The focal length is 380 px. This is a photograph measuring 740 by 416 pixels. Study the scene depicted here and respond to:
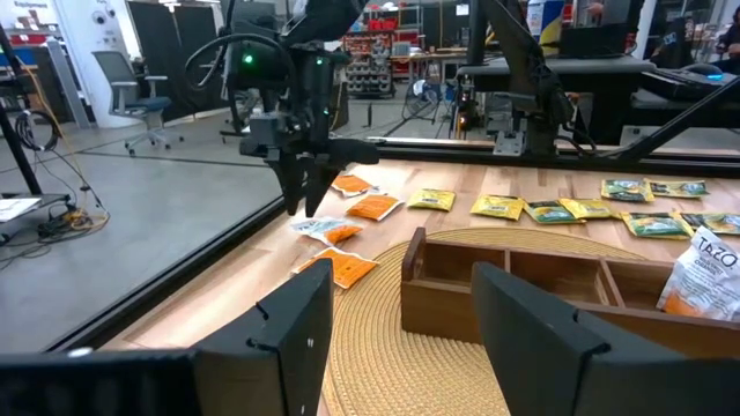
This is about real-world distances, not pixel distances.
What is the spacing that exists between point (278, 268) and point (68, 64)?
194.45 inches

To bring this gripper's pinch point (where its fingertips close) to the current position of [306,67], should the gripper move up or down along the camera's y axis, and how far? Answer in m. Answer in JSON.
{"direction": "up", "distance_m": 0.185}

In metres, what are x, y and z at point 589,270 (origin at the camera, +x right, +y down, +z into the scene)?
(0.186, 0.052, 0.321)

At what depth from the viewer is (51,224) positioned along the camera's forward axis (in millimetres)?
2316

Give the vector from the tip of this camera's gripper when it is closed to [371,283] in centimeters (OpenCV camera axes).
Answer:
(-1.2, 5.4, 26.8)

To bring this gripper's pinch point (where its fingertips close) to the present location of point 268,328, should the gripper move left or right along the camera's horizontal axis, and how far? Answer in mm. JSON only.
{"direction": "left", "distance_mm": 28}

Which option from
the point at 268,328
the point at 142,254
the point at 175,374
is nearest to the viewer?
the point at 175,374

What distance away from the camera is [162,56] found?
3866mm

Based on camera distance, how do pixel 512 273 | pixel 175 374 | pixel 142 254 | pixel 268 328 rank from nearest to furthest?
1. pixel 175 374
2. pixel 268 328
3. pixel 512 273
4. pixel 142 254

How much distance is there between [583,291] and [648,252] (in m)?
0.15

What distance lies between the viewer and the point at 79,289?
5.659 ft

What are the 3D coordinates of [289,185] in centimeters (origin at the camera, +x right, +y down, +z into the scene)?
(-10.4, -3.2, 46.5)

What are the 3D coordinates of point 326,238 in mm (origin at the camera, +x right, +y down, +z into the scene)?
(-57, 34, 463)

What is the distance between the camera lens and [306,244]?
455mm

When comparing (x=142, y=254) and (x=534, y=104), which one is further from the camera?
(x=142, y=254)

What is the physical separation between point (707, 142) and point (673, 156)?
0.497ft

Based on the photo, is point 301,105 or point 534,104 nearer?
point 301,105

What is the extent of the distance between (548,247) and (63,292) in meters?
2.11

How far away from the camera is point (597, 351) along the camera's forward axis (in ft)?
0.20

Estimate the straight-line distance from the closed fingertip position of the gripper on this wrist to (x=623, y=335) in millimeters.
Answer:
56

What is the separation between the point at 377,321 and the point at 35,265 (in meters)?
2.43

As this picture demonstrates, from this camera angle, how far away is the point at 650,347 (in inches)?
2.44

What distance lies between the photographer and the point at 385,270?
0.40 metres

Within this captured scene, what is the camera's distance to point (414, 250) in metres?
0.32

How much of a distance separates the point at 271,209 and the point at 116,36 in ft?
15.10

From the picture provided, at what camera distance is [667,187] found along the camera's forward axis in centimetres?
54.5

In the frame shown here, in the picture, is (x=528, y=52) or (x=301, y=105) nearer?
(x=301, y=105)
